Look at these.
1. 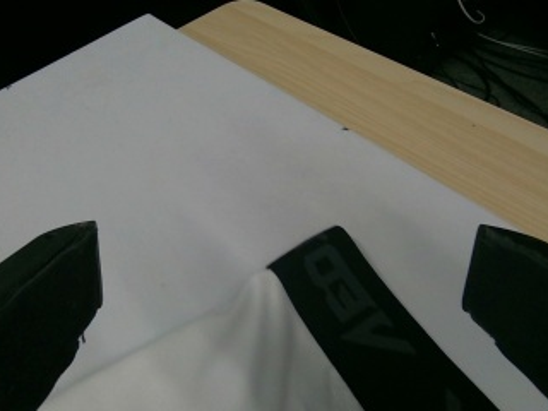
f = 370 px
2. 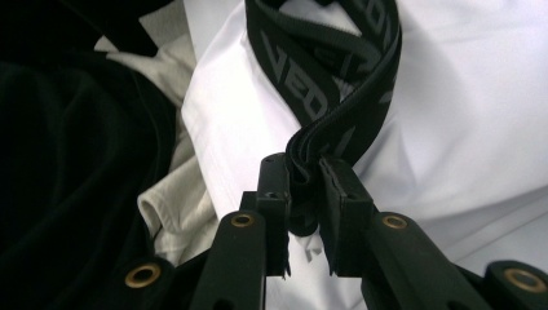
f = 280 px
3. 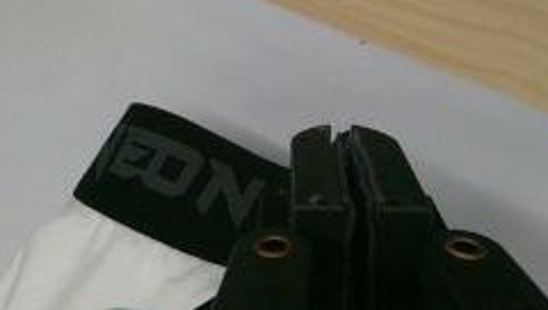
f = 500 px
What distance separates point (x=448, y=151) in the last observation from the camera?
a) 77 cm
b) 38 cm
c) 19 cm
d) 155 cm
c
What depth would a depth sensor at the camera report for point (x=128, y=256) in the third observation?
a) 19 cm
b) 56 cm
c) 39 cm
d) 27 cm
a
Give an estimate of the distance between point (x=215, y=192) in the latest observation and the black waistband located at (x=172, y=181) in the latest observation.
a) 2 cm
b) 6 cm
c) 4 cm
a
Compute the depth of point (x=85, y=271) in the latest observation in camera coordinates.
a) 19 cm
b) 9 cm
a
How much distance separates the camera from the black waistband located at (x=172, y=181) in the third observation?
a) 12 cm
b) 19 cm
b
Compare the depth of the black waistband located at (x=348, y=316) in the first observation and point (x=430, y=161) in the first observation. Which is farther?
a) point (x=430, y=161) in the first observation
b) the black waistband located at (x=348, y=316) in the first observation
a
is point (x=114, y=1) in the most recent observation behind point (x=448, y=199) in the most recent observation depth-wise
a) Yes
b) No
a
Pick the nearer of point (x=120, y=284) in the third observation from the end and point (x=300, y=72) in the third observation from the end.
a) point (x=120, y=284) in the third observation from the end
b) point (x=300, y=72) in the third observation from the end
a
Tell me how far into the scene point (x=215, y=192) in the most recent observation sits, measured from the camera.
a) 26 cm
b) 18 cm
b
